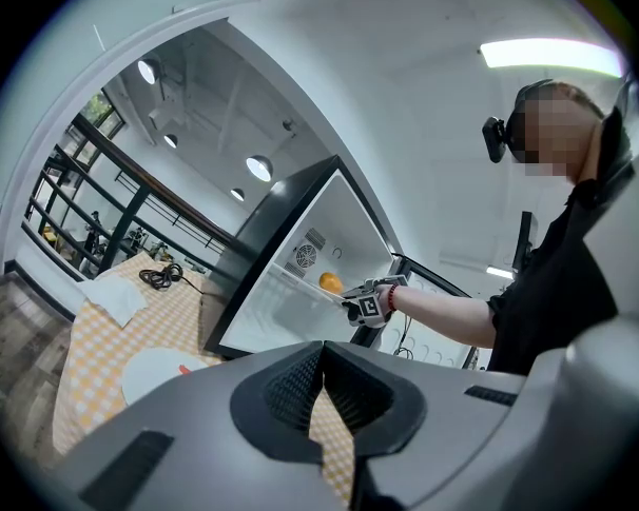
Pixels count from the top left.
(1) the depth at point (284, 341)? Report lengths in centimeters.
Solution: 41.1 centimeters
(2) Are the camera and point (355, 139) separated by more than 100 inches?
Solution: no
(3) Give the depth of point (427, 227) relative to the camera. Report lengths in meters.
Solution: 2.719 meters
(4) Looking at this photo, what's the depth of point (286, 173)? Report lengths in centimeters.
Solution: 332.8 centimeters
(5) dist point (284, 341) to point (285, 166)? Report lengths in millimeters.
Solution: 3594 millimeters
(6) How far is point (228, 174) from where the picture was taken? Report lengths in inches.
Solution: 143.0 inches
